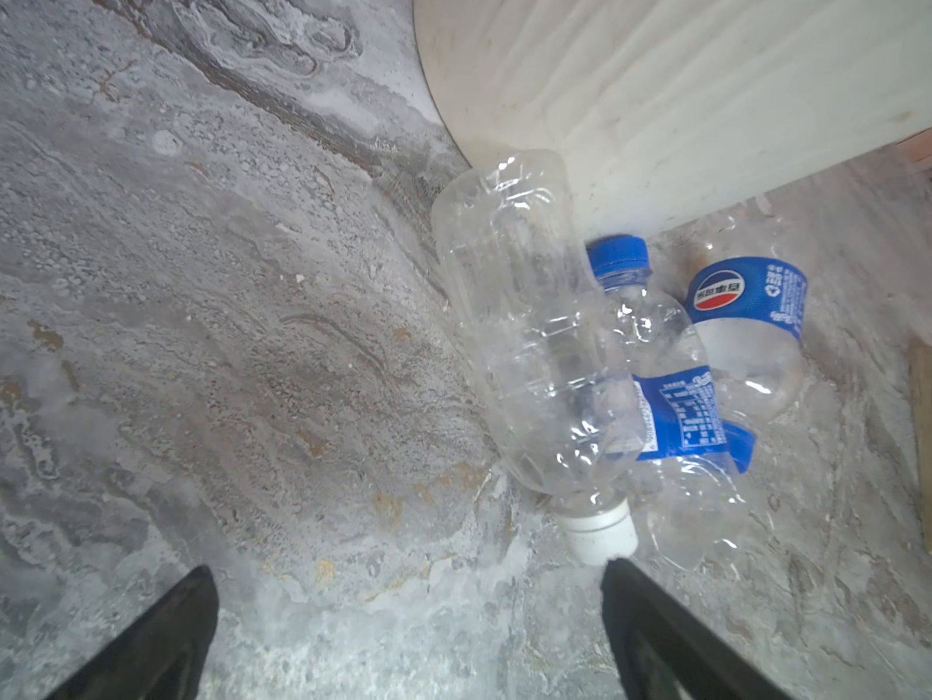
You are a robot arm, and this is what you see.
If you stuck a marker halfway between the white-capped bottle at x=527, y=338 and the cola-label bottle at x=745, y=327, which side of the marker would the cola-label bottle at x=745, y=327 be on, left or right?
right

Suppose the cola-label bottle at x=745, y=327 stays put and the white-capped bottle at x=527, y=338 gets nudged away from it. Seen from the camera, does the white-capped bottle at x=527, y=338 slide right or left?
left

